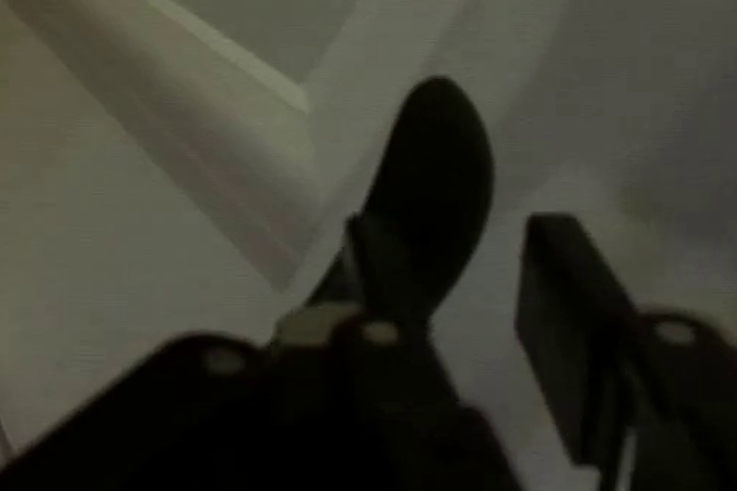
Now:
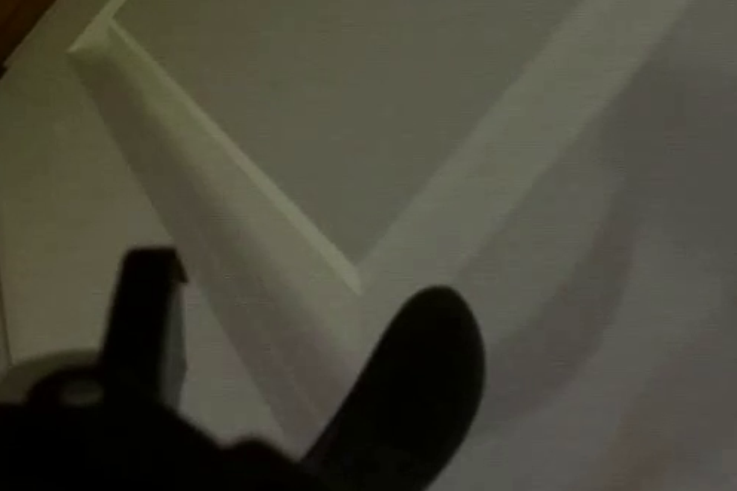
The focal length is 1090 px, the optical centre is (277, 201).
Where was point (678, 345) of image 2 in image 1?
[674, 117]
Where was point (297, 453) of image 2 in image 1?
[273, 285]
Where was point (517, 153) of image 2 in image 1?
out of view
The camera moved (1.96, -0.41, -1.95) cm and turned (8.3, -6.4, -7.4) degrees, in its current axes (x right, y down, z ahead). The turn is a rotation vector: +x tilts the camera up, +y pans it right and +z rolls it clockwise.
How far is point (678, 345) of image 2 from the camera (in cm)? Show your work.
Same point in image 1: (674, 117)
Lens distortion: small
Without the rotation = (674, 117) rotated by (-8.3, 6.4, 7.4) degrees = (817, 337)
Disparity in x = 817 - 678 = 139 px
Pixels from centre = 817 - 277 = 540 px
Depth = (focal length · move right - pixels from centre · move ahead) / disparity = (1090 · 1.96 - 540 · (-1.95)) / 139 = (2136.4 - (-1053)) / 139 = 3189.4 / 139 = 22.9 cm
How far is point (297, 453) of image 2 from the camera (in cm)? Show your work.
Same point in image 1: (273, 285)
Lens distortion: small
Without the rotation = (273, 285) rotated by (-8.3, 6.4, 7.4) degrees = (375, 454)
Disparity in x = 375 - 297 = 78 px
Pixels from centre = 375 - 277 = 98 px
Depth = (focal length · move right - pixels from centre · move ahead) / disparity = (1090 · 1.96 - 98 · (-1.95)) / 78 = (2136.4 - (-191.1)) / 78 = 2327.5 / 78 = 29.8 cm
